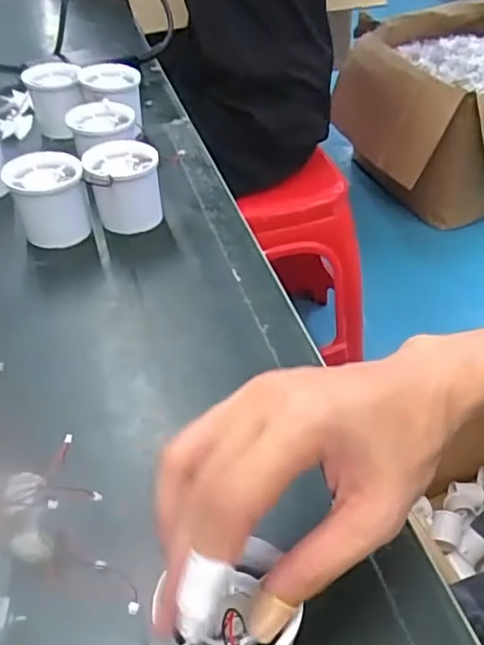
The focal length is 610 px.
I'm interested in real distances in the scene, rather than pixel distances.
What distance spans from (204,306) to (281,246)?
2.184ft

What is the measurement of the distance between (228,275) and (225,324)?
0.189ft

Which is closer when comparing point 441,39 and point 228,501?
point 228,501

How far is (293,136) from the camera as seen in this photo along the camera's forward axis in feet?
3.434

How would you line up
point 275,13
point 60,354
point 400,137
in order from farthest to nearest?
point 400,137
point 275,13
point 60,354

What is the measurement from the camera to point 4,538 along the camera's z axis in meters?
0.293

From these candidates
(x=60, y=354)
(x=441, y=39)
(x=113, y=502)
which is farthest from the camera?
(x=441, y=39)

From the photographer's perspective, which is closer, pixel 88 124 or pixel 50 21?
pixel 88 124

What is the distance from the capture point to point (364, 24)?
6.557 feet

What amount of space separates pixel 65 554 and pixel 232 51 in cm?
85.5

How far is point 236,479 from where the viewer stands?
0.199 m

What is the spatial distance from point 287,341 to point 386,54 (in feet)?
5.728

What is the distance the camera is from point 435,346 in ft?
0.908

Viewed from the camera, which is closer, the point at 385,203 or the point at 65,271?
the point at 65,271

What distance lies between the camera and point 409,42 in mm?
1979

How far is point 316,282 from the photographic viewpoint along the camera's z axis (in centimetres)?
149.7

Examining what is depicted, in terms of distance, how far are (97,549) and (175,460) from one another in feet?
0.329

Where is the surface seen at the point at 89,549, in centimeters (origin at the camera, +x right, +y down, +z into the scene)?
(-7.4, 11.0, 29.8)

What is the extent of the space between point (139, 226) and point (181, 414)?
216 mm

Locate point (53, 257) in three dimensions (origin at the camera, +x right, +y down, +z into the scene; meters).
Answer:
(-0.143, -0.048, 0.498)

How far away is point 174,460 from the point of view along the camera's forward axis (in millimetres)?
231

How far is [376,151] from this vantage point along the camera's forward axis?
66.59 inches

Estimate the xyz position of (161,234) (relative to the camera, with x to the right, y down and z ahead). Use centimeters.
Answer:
(-6.4, -7.1, 52.7)
